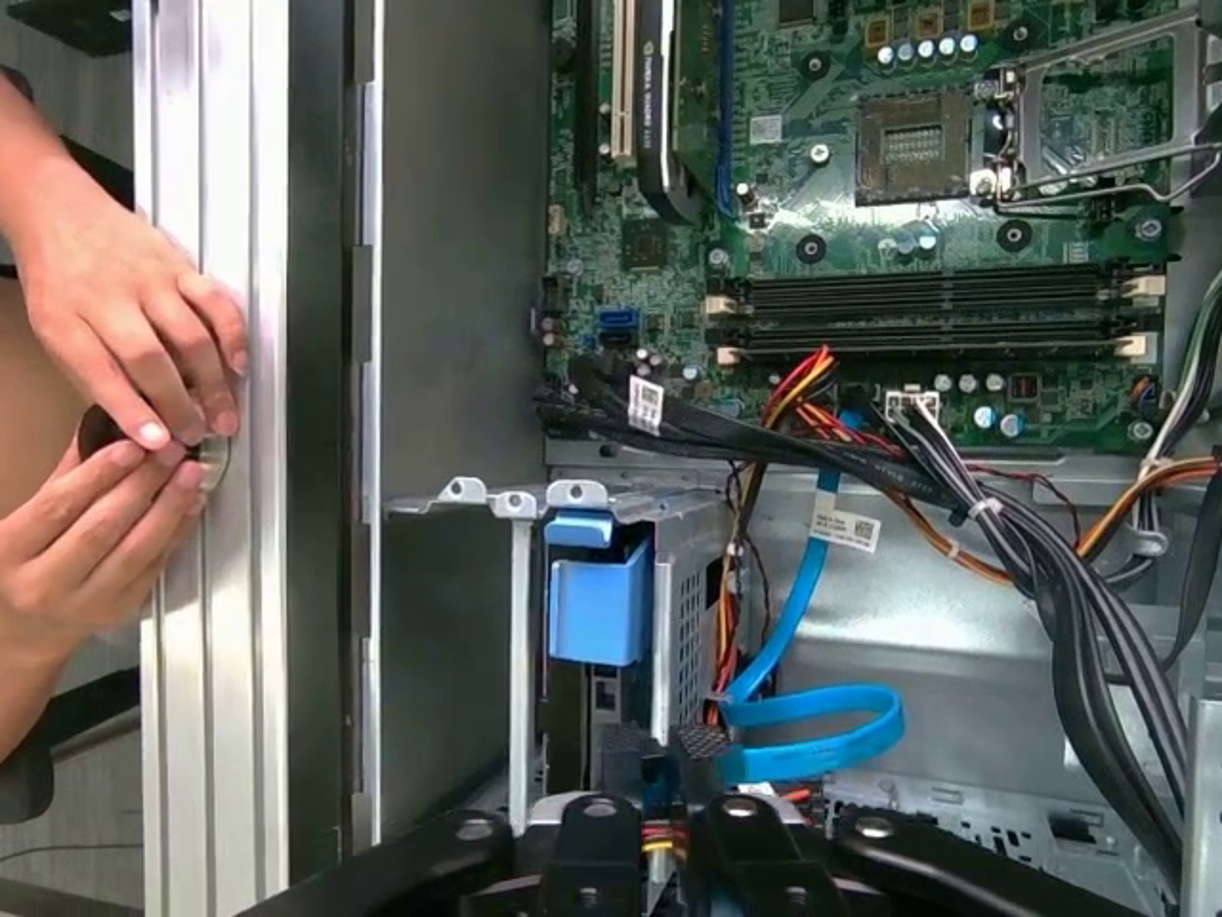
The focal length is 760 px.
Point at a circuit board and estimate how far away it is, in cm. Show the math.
Position in the image: (842, 119)
Edges: (551, 203), (1173, 227)
Size in the image = sqrt((1173 - 551)**2 + (227 - 203)**2) = 622 px
True size ~ 24.3 cm
Distance from the camera = focal length * true size / size in the image = 760 * 24.3 / 622 = 29.7 cm
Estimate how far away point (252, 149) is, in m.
0.435
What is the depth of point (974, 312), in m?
0.286
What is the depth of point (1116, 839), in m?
0.285
